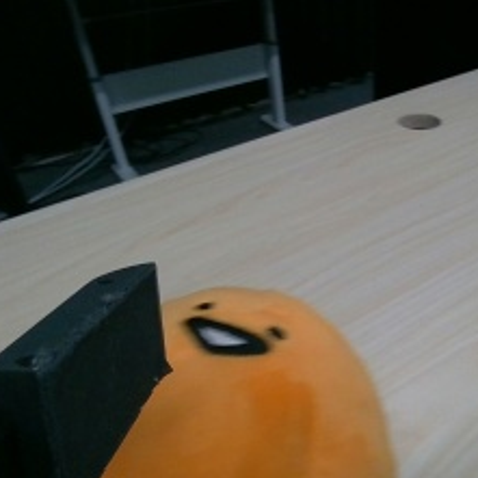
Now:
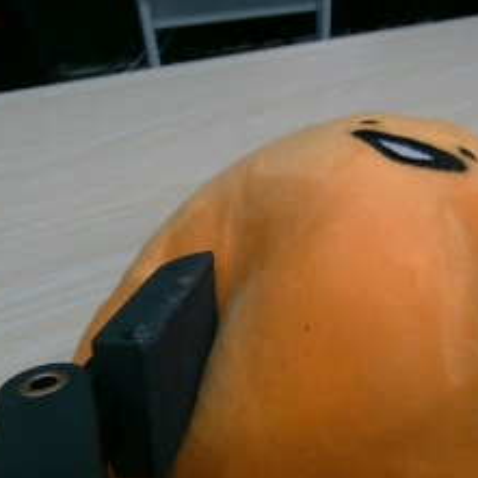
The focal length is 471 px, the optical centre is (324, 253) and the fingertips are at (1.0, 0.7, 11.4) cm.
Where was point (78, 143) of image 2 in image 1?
[11, 286]
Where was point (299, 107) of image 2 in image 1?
[215, 220]
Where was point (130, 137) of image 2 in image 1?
[59, 272]
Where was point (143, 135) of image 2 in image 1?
[71, 268]
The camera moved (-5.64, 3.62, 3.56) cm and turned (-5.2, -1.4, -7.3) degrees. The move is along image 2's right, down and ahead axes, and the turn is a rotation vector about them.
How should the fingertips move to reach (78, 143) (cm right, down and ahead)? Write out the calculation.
Same point in image 1: (11, 286)
Lens distortion: small
With the camera's turn undone = (11, 286) rotated by (5.2, 1.4, 7.3) degrees = (28, 204)
Disparity in y = 204 − 143 = 61 px
Pixels from centre = 204 − 253 = -49 px
Depth = (focal length × move down − pixels from centre × move ahead) / disparity = (471 × 3.62 − (-49) × 3.56) / 61 = (1705.02 − (-174.44)) / 61 = 1879.46 / 61 = 30.8 cm
Right of the camera = (x − centre x) × depth / focal length = (78 − 324) × 30.8 / 471 = -16.1 cm
Down from the camera = (y − centre y) × depth / focal length = (143 − 253) × 30.8 / 471 = -7.2 cm
Offset = (right, down, depth) − fingertips = (-16.1, -7.2, 30.8) − (1.0, 0.7, 11.4) = (-17.1, -7.9, 19.4) cm
Between the fingers? no
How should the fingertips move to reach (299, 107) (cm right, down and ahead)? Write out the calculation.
Same point in image 1: (215, 220)
Lens distortion: small
With the camera's turn undone = (215, 220) rotated by (5.2, 1.4, 7.3) degrees = (234, 164)
Disparity in x = 234 − 299 = -65 px
Pixels from centre = 234 − 324 = -90 px
Depth = (focal length × move right − pixels from centre × move ahead) / disparity = (471 × (-5.64) − (-90) × 3.56) / (-65) = (-2656.44 − (-320.4)) / (-65) = -2336.04 / (-65) = 35.9 cm
Right of the camera = (x − centre x) × depth / focal length = (299 − 324) × 35.9 / 471 = -1.9 cm
Down from the camera = (y − centre y) × depth / focal length = (107 − 253) × 35.9 / 471 = -11.1 cm
Offset = (right, down, depth) − fingertips = (-1.9, -11.1, 35.9) − (1.0, 0.7, 11.4) = (-2.9, -11.8, 24.5) cm
Between the fingers? no
